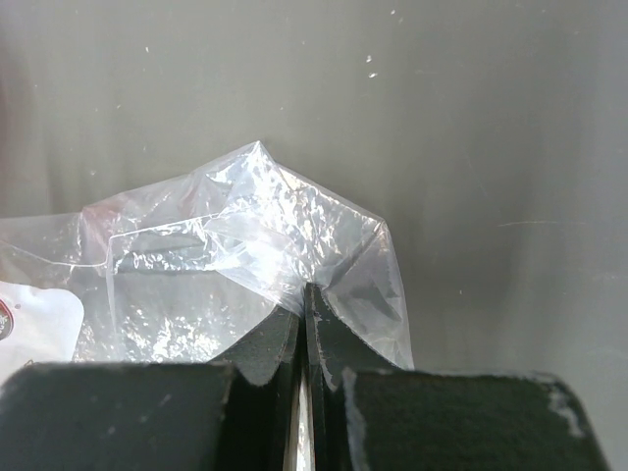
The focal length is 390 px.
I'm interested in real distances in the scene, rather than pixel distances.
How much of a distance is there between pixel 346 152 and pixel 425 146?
28mm

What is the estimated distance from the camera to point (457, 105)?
0.115m

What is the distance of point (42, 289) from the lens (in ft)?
0.780

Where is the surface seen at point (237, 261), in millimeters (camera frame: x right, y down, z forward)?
(-34, 10, 172)

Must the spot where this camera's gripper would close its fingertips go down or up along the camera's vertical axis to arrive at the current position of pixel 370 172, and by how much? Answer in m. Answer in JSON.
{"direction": "up", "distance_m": 0.043}

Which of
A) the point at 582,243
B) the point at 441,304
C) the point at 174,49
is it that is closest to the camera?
the point at 582,243

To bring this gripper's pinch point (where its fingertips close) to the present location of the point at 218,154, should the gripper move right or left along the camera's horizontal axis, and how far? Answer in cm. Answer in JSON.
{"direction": "left", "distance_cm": 3.7}

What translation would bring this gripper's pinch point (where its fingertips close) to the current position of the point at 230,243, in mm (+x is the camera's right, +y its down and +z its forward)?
(-34, -18, 24)

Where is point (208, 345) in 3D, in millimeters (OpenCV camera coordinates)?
(-54, 55, 196)

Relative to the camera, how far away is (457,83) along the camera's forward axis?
0.373ft

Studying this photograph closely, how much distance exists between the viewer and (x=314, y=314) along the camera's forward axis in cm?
10.8

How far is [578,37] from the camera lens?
0.098 meters

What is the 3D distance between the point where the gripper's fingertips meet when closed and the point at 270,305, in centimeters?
2.8

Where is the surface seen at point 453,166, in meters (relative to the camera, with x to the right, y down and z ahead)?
(0.044, -0.023, 0.119)

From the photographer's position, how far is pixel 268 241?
0.530 feet

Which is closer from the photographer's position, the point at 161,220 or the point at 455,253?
the point at 455,253

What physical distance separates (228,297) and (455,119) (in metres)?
0.124

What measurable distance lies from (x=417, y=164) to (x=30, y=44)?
0.229 metres

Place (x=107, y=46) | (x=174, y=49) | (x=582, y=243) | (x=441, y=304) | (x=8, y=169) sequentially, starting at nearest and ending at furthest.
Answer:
(x=582, y=243) < (x=441, y=304) < (x=174, y=49) < (x=107, y=46) < (x=8, y=169)

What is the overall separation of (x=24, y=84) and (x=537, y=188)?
0.904 feet

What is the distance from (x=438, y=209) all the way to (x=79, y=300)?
0.723ft

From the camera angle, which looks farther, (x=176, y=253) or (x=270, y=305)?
(x=176, y=253)

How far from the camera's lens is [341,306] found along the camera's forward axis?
15.0cm

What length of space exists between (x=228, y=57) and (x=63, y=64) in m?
0.116

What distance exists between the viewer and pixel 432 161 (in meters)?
0.122

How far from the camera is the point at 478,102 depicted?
112 mm

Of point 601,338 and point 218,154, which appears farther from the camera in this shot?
point 218,154
